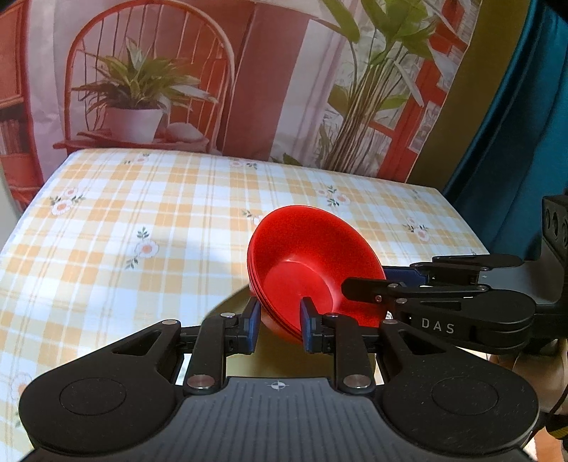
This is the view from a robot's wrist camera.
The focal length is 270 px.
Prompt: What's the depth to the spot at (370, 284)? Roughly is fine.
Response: Roughly 18 centimetres.

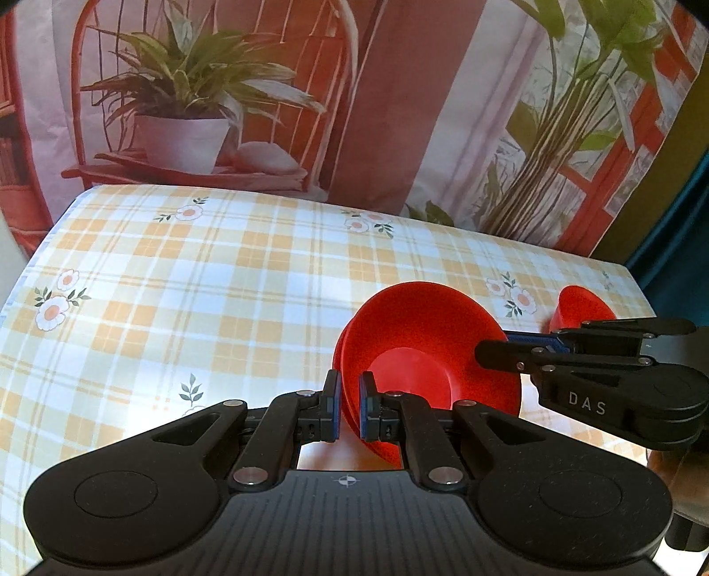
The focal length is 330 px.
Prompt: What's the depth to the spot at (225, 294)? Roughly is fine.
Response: Roughly 25 centimetres.

